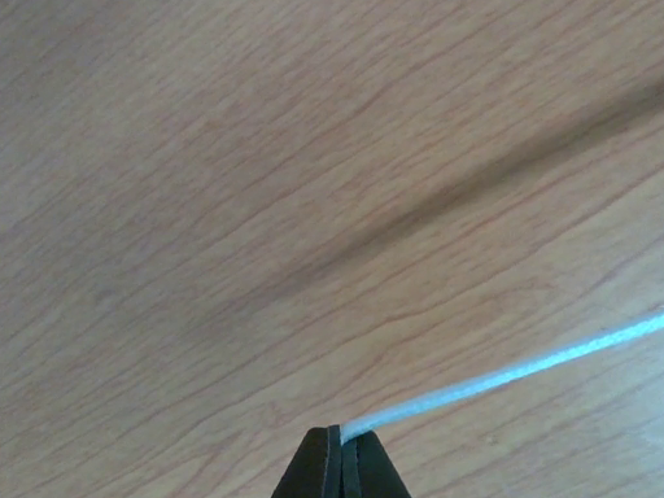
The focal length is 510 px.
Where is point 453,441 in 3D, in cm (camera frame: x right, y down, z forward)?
(3.0, 4.7, 12.0)

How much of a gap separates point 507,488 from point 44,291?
0.429 ft

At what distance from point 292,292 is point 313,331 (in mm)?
11

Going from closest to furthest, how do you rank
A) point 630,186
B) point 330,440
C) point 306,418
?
point 330,440, point 630,186, point 306,418

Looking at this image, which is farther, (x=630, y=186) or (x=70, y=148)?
(x=70, y=148)

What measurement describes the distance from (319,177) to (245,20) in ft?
0.128

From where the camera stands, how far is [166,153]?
12.5 centimetres

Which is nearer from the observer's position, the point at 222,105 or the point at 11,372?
the point at 222,105

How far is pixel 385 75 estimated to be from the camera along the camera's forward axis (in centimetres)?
11.3

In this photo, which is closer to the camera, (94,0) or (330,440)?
(330,440)

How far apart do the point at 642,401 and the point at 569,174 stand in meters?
0.054

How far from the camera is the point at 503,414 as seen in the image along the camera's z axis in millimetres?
117

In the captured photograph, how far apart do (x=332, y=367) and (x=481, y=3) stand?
88mm

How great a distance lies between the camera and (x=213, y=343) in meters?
0.129

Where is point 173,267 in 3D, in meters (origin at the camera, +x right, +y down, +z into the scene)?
(-0.040, 0.005, 0.129)

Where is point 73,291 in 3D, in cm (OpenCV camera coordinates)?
(-6.9, 1.1, 13.6)

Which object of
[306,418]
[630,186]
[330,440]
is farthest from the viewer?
[306,418]

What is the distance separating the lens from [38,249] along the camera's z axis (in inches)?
5.36

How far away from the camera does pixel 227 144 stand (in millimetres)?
122

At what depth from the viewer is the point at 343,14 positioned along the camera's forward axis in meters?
0.113

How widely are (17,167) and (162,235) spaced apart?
44mm

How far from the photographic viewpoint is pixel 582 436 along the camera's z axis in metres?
0.114

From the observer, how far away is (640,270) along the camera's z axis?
107 millimetres
